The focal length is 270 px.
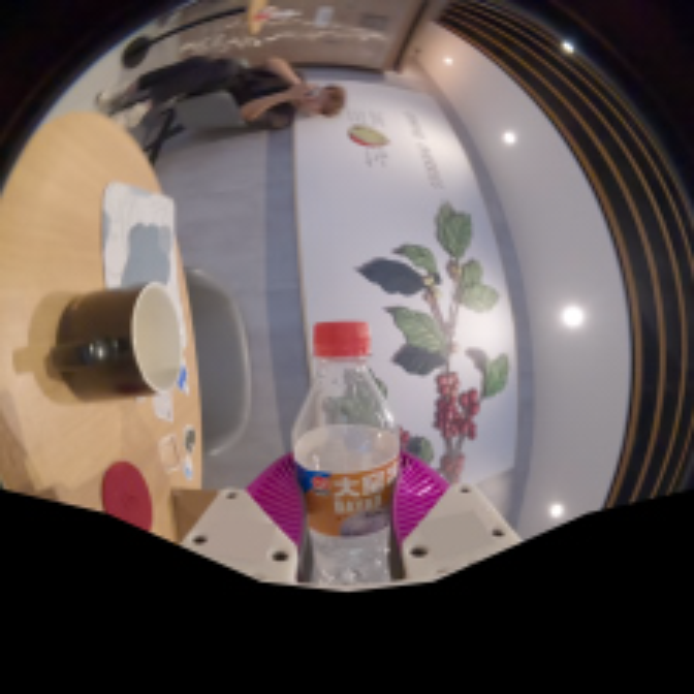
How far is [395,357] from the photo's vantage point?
4.144ft

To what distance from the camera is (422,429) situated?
1281mm

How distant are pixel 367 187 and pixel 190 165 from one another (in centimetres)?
109.9

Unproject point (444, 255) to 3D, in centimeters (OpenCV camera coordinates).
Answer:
(52.7, -48.8, 134.7)

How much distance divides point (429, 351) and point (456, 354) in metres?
0.170

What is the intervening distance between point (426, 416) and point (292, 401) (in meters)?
0.655

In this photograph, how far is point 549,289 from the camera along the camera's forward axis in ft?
4.306

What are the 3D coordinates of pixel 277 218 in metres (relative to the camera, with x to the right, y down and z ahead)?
(-0.354, -0.645, 1.236)

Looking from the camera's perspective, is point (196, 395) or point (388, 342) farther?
point (388, 342)

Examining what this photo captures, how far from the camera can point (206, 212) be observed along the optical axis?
1171mm

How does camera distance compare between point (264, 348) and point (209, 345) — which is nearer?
point (209, 345)

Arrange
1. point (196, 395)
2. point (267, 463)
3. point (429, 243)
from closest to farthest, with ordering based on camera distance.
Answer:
point (196, 395), point (267, 463), point (429, 243)

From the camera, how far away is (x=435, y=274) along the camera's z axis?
1.328 meters

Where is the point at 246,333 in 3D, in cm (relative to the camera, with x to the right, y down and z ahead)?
(-45.4, -5.7, 116.4)

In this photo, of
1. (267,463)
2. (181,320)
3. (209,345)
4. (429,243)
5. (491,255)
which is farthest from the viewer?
(491,255)

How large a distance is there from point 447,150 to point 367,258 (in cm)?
115.3

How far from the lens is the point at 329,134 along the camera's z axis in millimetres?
1273

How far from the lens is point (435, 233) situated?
1346 mm

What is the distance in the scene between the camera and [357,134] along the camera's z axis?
4.286ft

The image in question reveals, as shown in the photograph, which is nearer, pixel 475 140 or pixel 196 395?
pixel 196 395

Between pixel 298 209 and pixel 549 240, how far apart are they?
1510mm

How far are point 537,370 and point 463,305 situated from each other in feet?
2.452

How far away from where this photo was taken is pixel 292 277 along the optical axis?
48.73 inches
